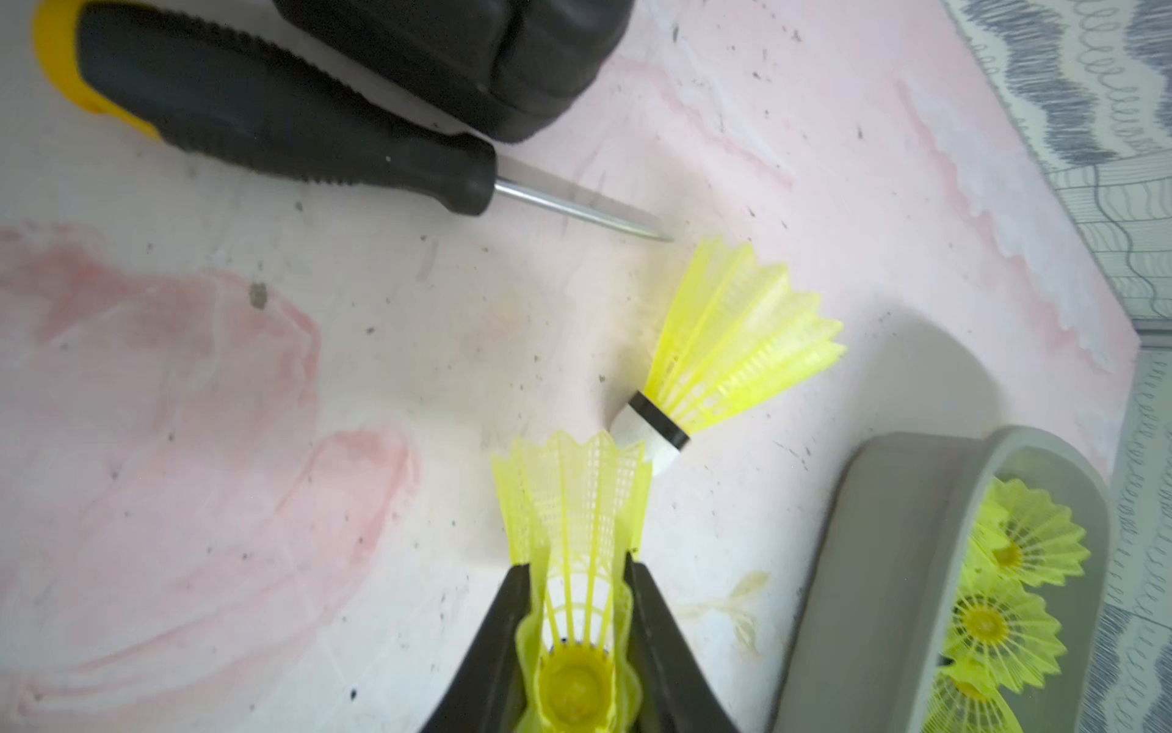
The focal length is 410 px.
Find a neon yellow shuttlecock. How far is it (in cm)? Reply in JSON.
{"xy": [1003, 630], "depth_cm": 27.9}
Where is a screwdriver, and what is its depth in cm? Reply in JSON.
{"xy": [201, 85], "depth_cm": 8.2}
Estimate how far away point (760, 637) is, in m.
0.21
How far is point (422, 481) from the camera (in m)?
0.13
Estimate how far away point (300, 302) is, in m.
0.11
